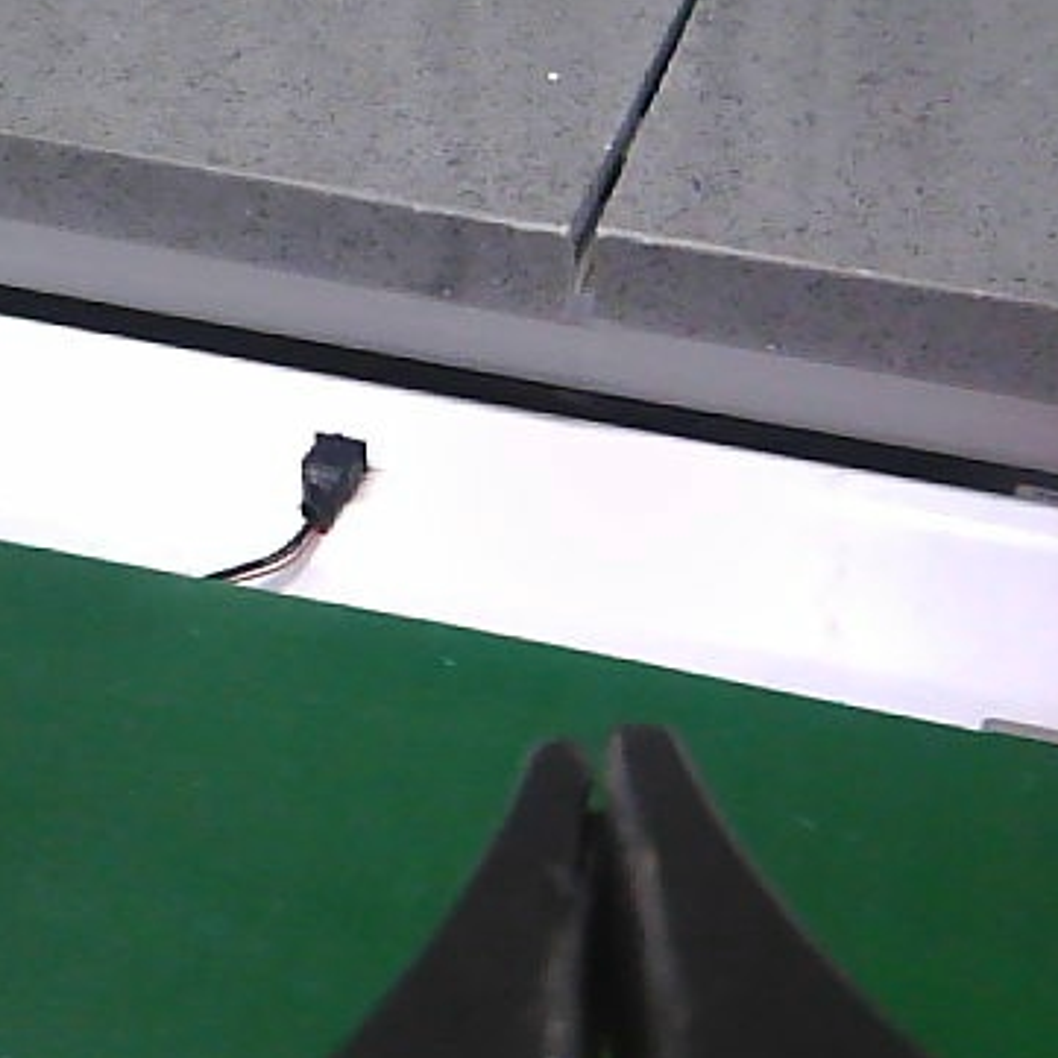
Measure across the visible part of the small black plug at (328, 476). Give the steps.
True span ≈ 3.5 cm
Edges: (308, 519), (348, 437)
Span in pixels = √((348 − 308)² + (519 − 437)²) = 91 px
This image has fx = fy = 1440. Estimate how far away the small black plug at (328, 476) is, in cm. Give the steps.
Depth = focal length × true span / span in pixels = 1440 × 3.5 / 91 = 55.4 cm
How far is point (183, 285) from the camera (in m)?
0.587
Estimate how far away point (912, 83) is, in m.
0.599
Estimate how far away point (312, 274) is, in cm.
55.0
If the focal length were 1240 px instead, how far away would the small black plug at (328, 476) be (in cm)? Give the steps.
Depth = focal length × true span / span in pixels = 1240 × 3.5 / 91 = 47.7 cm
